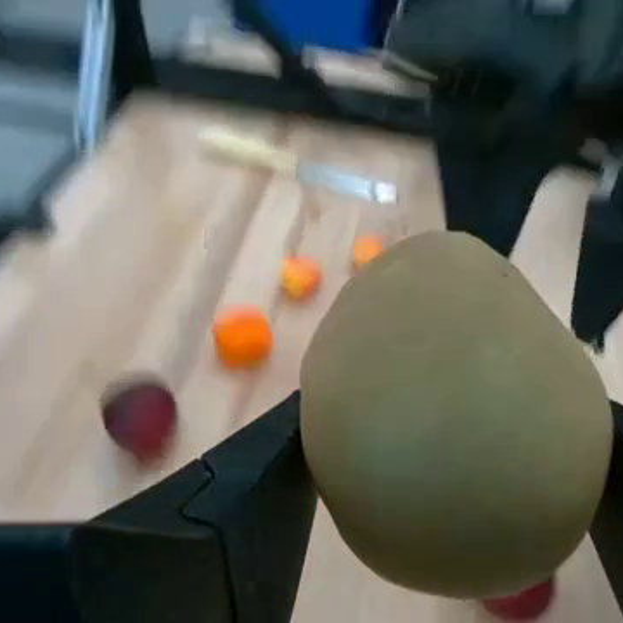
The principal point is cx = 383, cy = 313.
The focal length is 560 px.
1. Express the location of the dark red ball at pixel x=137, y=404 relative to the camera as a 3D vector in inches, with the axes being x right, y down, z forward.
(-5.9, 2.1, 13.2)
